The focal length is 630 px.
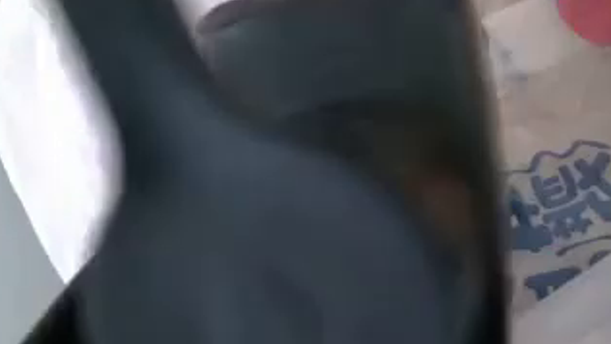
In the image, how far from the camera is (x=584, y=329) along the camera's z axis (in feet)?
0.332

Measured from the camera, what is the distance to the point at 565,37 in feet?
0.581

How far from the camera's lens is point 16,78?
15.7 cm

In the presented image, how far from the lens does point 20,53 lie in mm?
157

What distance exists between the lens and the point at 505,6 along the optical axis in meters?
0.188

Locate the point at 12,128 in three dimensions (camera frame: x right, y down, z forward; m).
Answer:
(-0.069, -0.010, 0.160)

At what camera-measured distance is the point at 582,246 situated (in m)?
0.148

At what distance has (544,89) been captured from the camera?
0.570 feet

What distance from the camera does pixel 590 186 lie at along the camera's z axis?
0.513ft

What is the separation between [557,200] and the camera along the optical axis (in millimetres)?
158
